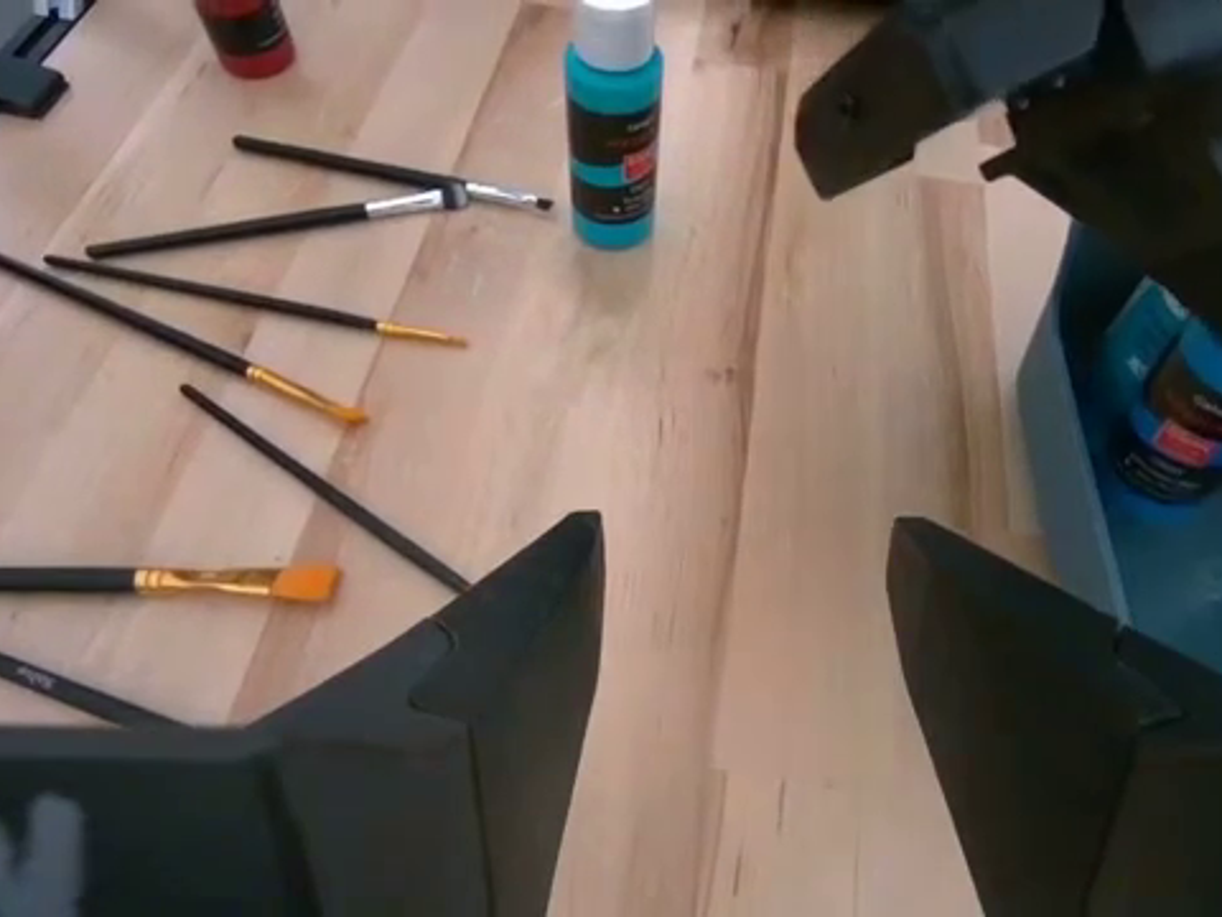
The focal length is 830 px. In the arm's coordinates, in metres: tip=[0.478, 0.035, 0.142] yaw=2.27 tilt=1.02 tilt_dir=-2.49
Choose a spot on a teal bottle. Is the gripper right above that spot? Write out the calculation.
Teal bottle: at (612, 141)
Where the gripper would land: (684, 853)
Error right in the image ≈ -0.032 m
Error up in the image ≈ 0.214 m
Image right, in the arm's axes = (cos(yaw), sin(yaw)) = (cos(2.27), sin(2.27)) = (-0.644, 0.765)
Image up, in the arm's axes = (-sin(yaw), cos(yaw)) = (-0.765, -0.644)
Move = error right × image right + error up × image up = -0.032 × (-0.644, 0.765) + 0.214 × (-0.765, -0.644) = (-0.143, -0.162) m
Target = tip + move = (0.478, 0.035) + (-0.143, -0.162) = (0.335, -0.127) m
Distance to move = √((-0.143)² + (-0.162)²) = 0.216 m
Lined up (within 0.02 m)? 0.216 ≥ 0.02, so no
